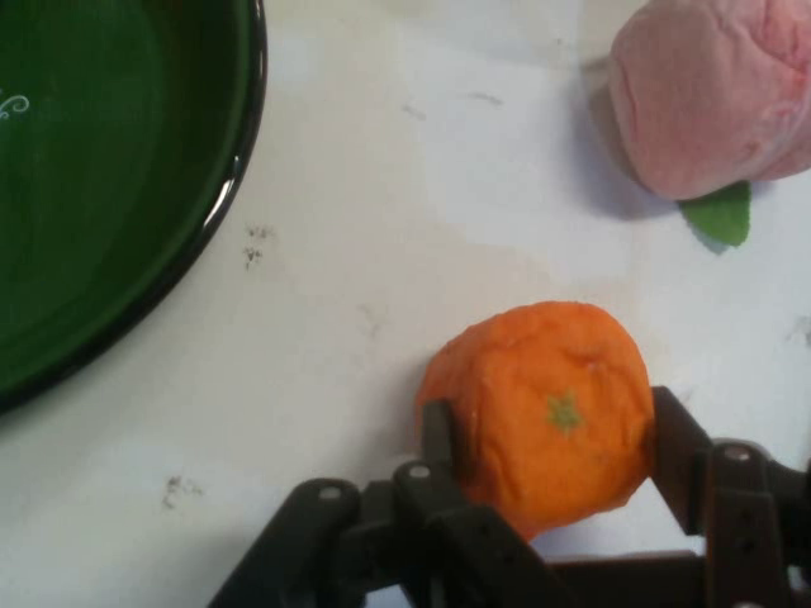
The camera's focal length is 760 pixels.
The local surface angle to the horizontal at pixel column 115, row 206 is 8°.
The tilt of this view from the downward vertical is 17°.
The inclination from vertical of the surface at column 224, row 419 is 90°.
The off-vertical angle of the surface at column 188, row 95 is 44°.
